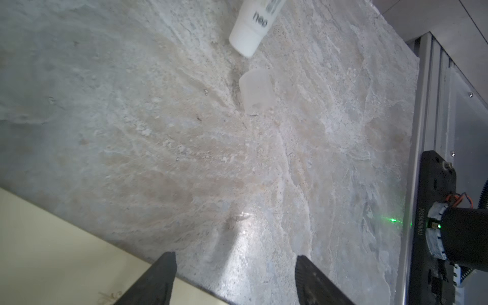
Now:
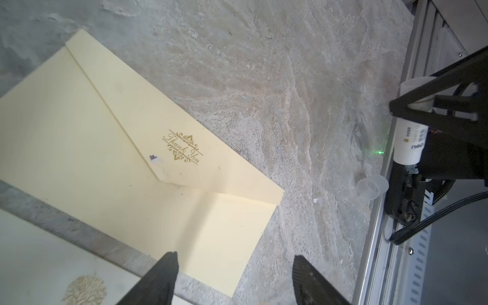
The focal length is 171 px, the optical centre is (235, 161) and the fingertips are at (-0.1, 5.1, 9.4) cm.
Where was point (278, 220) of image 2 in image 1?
out of view
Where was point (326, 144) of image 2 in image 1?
[333, 240]
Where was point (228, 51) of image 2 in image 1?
[196, 144]
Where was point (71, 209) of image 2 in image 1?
out of view
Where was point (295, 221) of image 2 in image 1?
out of view
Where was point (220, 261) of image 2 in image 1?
out of view
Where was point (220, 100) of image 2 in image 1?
[185, 217]
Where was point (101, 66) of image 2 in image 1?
out of view
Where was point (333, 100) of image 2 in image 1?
[337, 178]
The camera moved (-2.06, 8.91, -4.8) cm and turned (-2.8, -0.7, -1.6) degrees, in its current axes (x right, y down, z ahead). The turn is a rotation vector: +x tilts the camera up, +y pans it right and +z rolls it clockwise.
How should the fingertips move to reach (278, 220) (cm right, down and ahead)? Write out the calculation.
Match in image 1: out of view, so can't triangulate
Estimated depth ≈ 18.8 cm
Right of the camera ≈ 4.7 cm
Down from the camera ≈ 6.0 cm
Offset = (right, down, depth) − fingertips = (4.7, 6.0, 18.8) − (-0.1, 5.1, 9.4) = (4.8, 0.9, 9.4) cm
Between the fingers? no
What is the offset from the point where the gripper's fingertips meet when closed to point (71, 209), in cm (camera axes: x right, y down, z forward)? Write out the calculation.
Match in image 1: out of view, so can't triangulate
Estimated depth ≈ 12.4 cm
Right of the camera ≈ -11.9 cm
Down from the camera ≈ 3.2 cm
Offset = (right, down, depth) − fingertips = (-11.9, 3.2, 12.4) − (-0.1, 5.1, 9.4) = (-11.8, -1.9, 3.0) cm
Between the fingers? no
